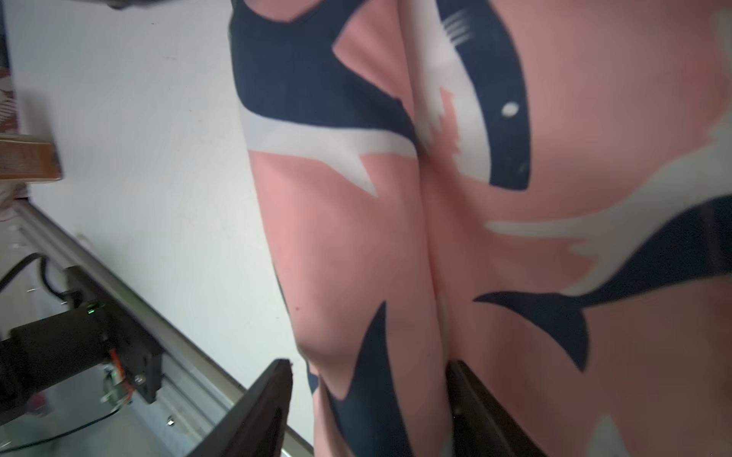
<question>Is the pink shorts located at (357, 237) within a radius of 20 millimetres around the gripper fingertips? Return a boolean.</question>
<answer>false</answer>
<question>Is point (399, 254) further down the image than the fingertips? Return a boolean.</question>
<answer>false</answer>
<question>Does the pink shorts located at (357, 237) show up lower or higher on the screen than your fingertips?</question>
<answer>higher</answer>
